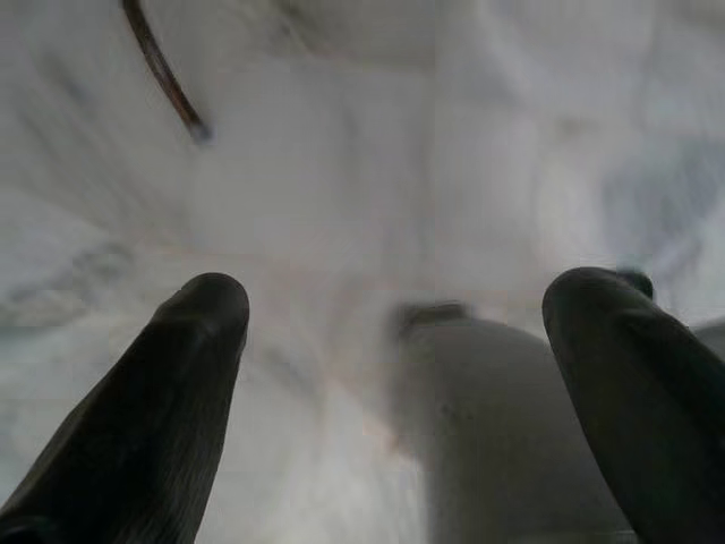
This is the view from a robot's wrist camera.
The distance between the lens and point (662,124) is 58.6cm.
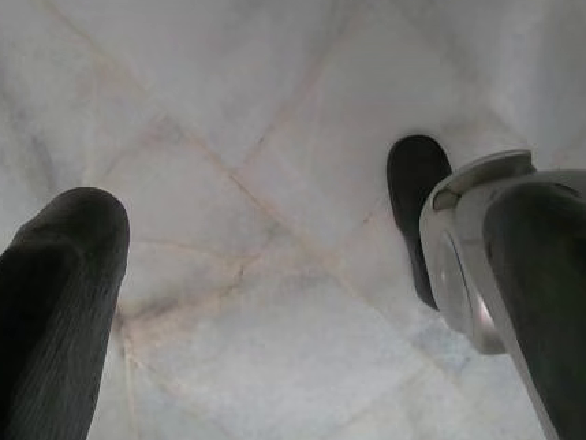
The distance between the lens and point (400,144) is 59.0cm.
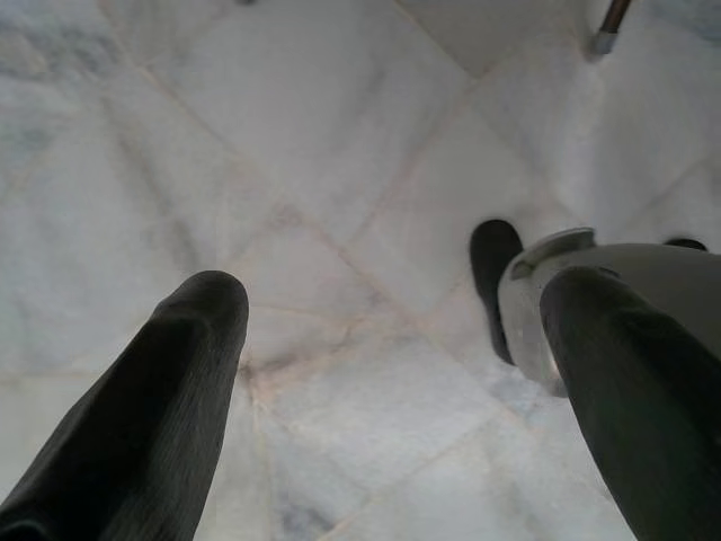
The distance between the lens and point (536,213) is 58.0cm.
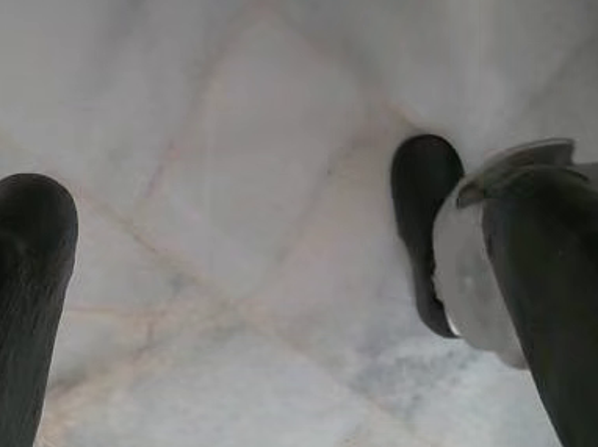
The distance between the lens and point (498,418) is 64.0cm.
